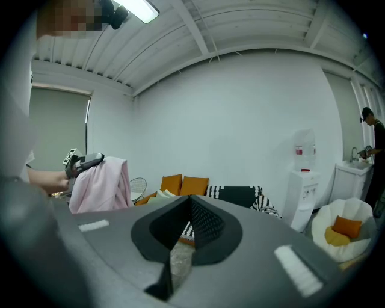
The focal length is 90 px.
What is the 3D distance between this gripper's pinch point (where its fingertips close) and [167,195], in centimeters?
146.1

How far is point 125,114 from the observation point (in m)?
1.95

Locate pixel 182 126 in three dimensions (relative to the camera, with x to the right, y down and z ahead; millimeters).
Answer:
(-168, -473, 1611)

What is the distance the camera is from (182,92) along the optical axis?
1.59 metres

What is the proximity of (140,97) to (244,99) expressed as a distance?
2.58 metres

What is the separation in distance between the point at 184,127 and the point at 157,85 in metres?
1.41

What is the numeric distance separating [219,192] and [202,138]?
0.88 meters

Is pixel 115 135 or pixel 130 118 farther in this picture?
pixel 130 118

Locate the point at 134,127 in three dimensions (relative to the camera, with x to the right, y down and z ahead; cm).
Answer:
(-156.5, -67.7, 219.8)

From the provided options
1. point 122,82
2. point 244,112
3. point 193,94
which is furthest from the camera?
point 122,82

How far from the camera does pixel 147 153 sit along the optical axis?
2.02 meters

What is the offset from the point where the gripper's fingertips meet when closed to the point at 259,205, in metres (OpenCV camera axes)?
(0.847, 0.599, 0.749)

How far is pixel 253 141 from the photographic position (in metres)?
1.13

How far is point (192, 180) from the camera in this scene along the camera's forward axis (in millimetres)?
1443

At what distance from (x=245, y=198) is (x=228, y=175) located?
41.4 centimetres

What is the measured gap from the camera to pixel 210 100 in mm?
1369

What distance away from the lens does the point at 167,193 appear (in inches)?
54.76

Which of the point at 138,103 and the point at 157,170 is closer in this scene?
the point at 157,170

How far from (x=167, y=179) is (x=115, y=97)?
2.38 m

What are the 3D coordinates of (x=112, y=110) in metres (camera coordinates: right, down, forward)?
(-1.863, -0.991, 1.649)

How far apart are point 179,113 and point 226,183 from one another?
4.824 ft

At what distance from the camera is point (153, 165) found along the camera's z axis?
76.64 inches

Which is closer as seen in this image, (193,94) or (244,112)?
(244,112)

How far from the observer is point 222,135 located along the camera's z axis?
4.342 feet

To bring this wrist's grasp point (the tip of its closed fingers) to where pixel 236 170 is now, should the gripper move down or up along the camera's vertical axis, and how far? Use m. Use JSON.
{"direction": "down", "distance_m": 0.221}

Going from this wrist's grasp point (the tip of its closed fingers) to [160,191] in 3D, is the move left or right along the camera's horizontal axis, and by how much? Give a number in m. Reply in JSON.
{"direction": "left", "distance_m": 0.513}

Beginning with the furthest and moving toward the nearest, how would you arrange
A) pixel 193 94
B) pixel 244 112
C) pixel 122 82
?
pixel 122 82 → pixel 193 94 → pixel 244 112
